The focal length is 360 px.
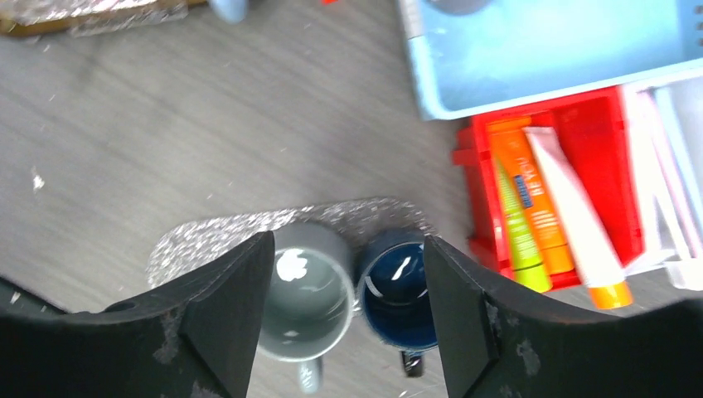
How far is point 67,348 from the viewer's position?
1.85 inches

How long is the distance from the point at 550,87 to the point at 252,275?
0.352 m

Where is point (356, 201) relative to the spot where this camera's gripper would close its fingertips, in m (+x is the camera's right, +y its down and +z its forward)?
(0.006, -0.016, 0.207)

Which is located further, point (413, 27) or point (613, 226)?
point (613, 226)

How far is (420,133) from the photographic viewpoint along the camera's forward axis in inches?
13.91

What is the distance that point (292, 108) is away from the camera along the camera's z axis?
34.7 centimetres

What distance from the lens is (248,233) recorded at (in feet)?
1.168

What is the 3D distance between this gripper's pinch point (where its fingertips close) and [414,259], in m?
0.208

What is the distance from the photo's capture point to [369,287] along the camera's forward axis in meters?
0.345

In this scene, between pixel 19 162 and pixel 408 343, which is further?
pixel 19 162

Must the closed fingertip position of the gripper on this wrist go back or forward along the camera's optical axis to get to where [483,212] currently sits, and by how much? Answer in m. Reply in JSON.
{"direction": "forward", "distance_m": 0.169}

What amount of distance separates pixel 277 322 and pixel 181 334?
0.904 feet

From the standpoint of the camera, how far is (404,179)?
0.357 meters

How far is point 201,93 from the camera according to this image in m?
0.343

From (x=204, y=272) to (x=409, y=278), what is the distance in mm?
273

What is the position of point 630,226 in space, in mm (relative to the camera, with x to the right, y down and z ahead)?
(225, 22, 289)

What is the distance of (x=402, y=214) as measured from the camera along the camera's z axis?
1.179 ft

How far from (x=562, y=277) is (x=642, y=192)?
0.092 meters

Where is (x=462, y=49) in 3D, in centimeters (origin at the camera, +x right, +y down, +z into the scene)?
(10.5, -14.6, 34.5)

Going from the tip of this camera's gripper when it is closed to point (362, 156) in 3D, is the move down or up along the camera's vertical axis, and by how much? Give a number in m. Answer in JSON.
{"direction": "up", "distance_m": 0.060}

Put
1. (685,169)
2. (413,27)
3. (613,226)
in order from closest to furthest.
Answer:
(413,27) < (613,226) < (685,169)

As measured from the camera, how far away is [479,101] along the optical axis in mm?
349

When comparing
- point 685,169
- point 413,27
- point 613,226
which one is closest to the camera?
point 413,27

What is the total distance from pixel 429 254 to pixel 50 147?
0.388m

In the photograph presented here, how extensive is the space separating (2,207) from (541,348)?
47.0cm

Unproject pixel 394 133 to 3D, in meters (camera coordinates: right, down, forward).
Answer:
(0.040, -0.066, 0.352)

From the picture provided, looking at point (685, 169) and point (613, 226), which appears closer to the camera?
point (613, 226)
